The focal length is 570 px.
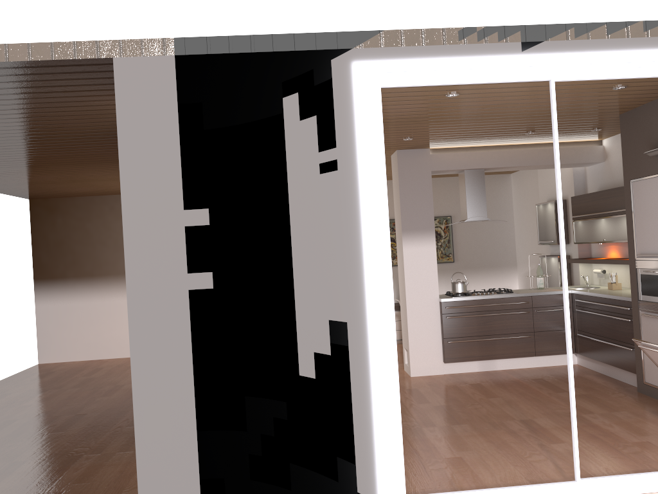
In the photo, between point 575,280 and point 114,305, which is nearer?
point 575,280

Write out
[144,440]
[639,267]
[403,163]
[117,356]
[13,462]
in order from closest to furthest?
[144,440], [13,462], [639,267], [403,163], [117,356]

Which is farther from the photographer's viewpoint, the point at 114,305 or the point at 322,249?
the point at 114,305

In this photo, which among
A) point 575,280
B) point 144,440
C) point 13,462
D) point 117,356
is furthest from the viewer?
point 117,356

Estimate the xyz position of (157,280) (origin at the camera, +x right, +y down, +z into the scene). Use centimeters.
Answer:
(-96, 19, 320)

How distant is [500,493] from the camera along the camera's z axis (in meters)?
3.34

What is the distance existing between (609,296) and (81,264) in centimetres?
782

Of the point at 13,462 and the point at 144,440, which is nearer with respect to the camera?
the point at 144,440

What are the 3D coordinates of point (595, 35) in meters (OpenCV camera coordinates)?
(1.58, -1.25, 3.38)

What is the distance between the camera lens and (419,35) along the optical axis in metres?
3.31

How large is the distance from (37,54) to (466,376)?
5365 millimetres

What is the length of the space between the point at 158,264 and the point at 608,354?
5.01 metres

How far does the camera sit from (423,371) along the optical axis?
22.2 feet

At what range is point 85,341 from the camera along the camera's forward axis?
9391 mm

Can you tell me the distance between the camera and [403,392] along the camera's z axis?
239 inches

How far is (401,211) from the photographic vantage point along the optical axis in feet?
22.2

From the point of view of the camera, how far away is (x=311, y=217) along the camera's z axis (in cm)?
326

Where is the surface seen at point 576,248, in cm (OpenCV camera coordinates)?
(324, 2, 748)

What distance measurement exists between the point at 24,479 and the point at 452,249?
7.29 meters

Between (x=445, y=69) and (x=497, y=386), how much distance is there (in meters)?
3.87

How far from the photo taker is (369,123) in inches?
130

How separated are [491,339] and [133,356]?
15.3 ft

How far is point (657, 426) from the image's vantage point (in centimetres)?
451
